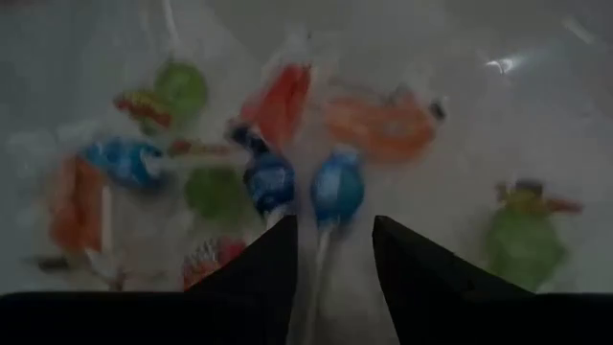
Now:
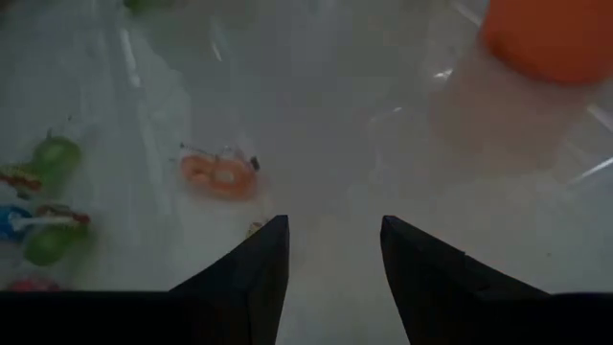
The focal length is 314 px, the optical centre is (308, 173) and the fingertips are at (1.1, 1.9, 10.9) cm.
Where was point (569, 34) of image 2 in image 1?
out of view
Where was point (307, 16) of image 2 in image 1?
out of view
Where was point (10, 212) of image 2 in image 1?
[140, 148]
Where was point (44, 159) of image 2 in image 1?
[169, 89]
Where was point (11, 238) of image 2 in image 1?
[143, 183]
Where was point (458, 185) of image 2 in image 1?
out of view
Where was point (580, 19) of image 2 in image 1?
out of view
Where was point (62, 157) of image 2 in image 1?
[188, 88]
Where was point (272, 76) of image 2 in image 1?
out of view
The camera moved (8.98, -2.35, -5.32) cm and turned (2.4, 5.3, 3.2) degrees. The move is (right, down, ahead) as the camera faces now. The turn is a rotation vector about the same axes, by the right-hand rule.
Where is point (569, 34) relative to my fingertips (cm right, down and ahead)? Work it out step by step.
In image 1: out of view, so can't triangulate
Depth by eye ~ 20.9 cm
Right of the camera ~ 17.6 cm
Down from the camera ~ -9.4 cm
Offset = (right, down, depth) - fingertips = (17.6, -9.4, 20.9) - (1.1, 1.9, 10.9) = (16.5, -11.3, 10.0) cm
Would the fingertips close on that exact spot? no
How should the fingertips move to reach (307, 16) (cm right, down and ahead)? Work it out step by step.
In image 1: out of view, so can't triangulate
Depth by eye ~ 30.5 cm
Right of the camera ~ -0.1 cm
Down from the camera ~ -15.4 cm
Offset = (right, down, depth) - fingertips = (-0.1, -15.4, 30.5) - (1.1, 1.9, 10.9) = (-1.2, -17.3, 19.6) cm
Would the fingertips close on that exact spot? no
